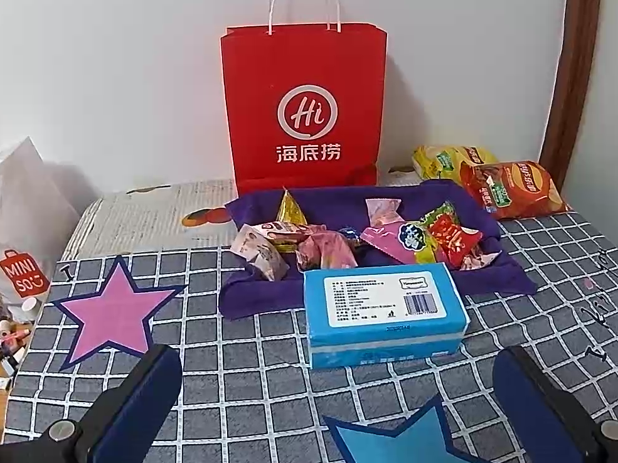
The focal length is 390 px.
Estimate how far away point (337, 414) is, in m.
0.328
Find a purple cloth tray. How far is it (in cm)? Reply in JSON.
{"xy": [248, 295], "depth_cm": 41.3}
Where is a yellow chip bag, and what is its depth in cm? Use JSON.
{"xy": [432, 162], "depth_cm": 64.9}
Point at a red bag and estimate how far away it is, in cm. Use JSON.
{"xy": [303, 88], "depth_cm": 49.6}
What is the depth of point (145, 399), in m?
0.085
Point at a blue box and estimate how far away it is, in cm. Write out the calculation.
Position in the image: (383, 312)
Edges: (307, 319), (464, 308)
Size in pixels = sqrt((464 - 307)^2 + (319 - 308)^2) = 157 px
True size ≈ 15.4 cm
Depth = focal length * true size / size in pixels = 390 * 15.4 / 157 = 38.3 cm
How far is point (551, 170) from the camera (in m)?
0.805
